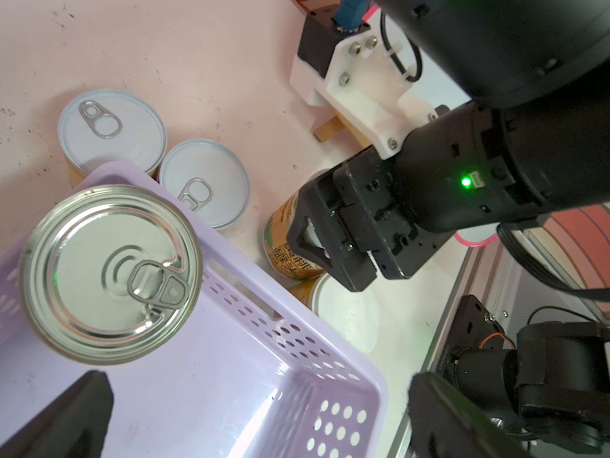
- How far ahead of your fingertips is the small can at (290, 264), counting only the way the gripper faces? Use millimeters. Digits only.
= 180
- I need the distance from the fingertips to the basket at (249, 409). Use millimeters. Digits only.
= 201
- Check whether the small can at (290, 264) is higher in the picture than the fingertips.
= yes
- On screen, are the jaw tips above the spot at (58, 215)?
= no
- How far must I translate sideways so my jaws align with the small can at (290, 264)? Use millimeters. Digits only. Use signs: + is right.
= 30
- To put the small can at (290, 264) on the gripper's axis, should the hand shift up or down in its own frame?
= down
